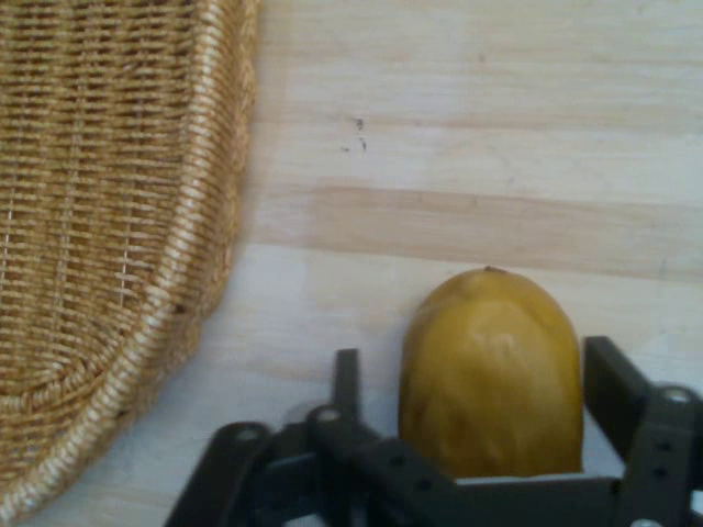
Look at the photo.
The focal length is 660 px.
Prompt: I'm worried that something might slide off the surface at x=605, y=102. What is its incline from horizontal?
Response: roughly 0 deg

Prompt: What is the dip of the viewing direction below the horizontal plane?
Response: roughly 74 deg

